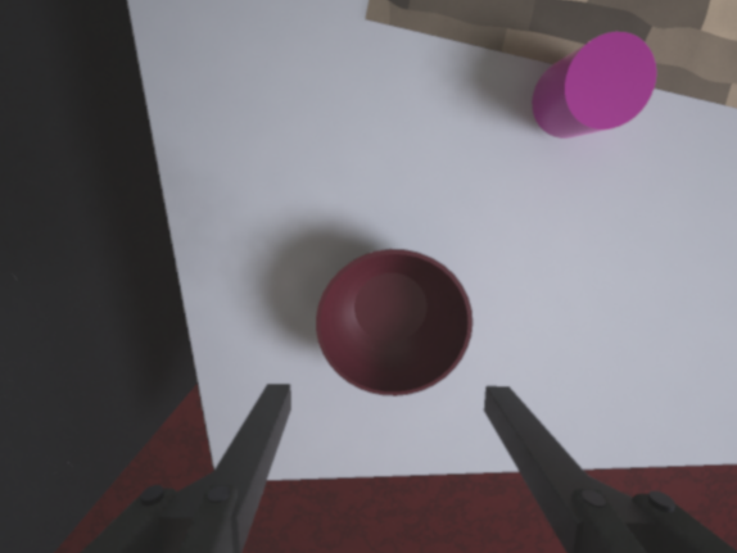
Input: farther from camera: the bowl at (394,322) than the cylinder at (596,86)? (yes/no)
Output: yes
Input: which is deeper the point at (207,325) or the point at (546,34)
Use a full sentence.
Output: Of the point at (207,325) and the point at (546,34), the camera is farther from the point at (207,325).
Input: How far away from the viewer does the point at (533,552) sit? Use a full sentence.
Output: The distance from the camera to the point at (533,552) is 110.1cm.
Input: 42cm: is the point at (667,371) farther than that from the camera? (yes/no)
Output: no
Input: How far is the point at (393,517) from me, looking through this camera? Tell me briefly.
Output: The camera is separated from the point at (393,517) by 106.9cm.
